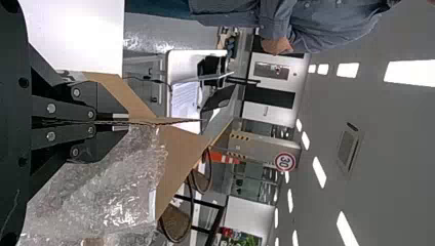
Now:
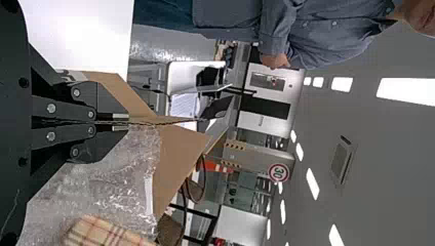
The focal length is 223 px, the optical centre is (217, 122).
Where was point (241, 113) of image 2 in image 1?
[245, 103]
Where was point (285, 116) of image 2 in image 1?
[290, 105]
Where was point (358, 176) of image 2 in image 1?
[366, 163]
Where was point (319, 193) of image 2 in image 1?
[326, 181]
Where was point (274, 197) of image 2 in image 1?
[281, 186]
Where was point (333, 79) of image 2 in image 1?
[339, 65]
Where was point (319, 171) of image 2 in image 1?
[326, 159]
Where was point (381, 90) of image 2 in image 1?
[388, 74]
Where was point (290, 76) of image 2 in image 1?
[295, 64]
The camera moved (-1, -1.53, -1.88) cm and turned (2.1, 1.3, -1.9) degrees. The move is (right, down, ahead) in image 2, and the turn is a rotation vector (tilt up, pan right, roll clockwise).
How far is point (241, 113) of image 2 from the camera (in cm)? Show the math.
In image 1: (245, 103)
Lens distortion: small
With the camera's turn undone = (245, 103) rotated by (-2.1, -1.3, 1.9) degrees = (240, 112)
Shift in x = 240 - 241 = -1 px, too small to triangulate
Estimated depth: about 1017.6 cm
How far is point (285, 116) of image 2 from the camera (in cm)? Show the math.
In image 1: (290, 105)
Lens distortion: small
With the camera's turn undone = (290, 105) rotated by (-2.1, -1.3, 1.9) degrees = (285, 116)
Shift in x = 285 - 285 = 0 px, too small to triangulate
Estimated depth: about 973.3 cm
